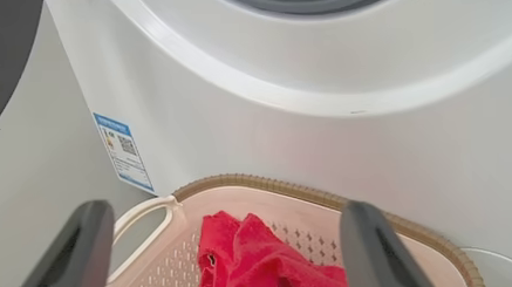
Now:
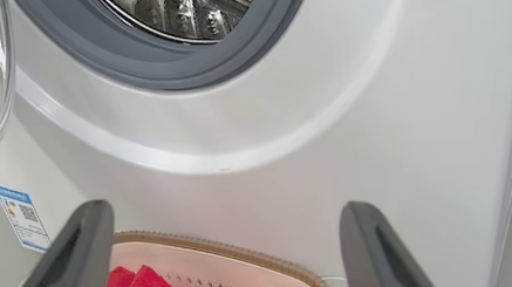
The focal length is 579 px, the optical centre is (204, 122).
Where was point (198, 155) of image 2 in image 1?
[324, 93]
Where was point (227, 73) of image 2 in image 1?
out of view
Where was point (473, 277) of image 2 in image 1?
out of view
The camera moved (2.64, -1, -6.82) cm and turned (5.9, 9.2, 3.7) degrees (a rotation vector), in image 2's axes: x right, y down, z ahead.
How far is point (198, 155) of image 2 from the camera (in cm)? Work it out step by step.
In image 1: (324, 93)
Lens distortion: small
Without the rotation = (324, 93) rotated by (-5.9, -9.2, -3.7) degrees = (229, 148)
Disparity in x = 229 - 198 = 31 px
Pixels from centre = 229 - 204 = 25 px
Depth = (focal length * move right - pixels from centre * move ahead) / disparity = (579 * 2.64 - 25 * (-6.82)) / 31 = (1528.56 - (-170.5)) / 31 = 1699.06 / 31 = 54.8 cm
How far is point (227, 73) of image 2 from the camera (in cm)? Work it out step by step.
In image 1: out of view, so can't triangulate
Depth ~ 47.3 cm
